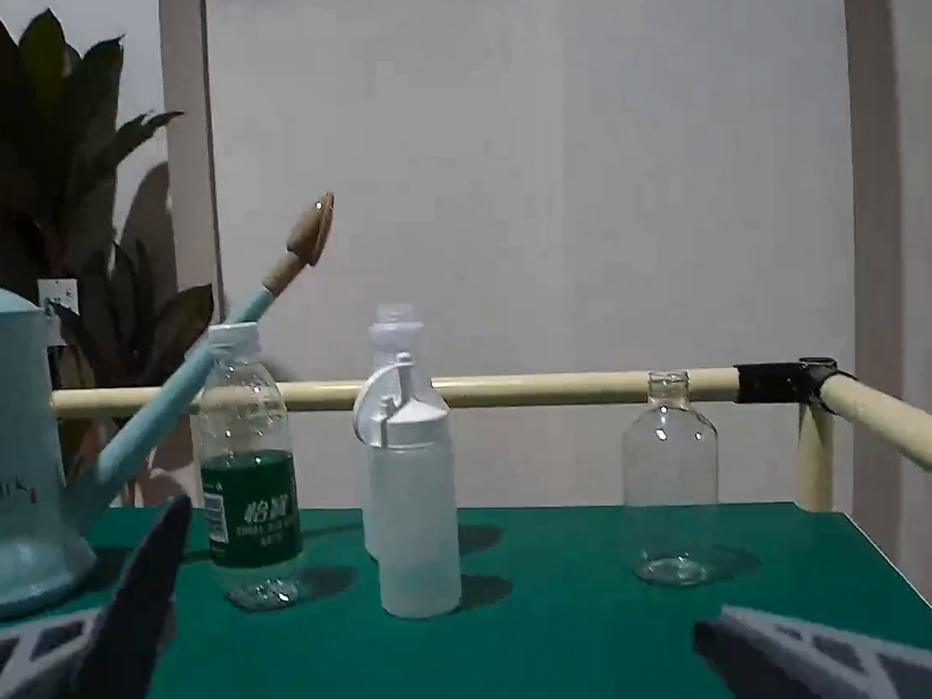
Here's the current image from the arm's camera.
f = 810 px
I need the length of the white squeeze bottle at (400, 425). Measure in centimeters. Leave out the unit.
15.9
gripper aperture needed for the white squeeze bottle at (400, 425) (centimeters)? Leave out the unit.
5.5
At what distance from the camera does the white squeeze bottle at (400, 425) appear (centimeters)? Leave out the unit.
48.0
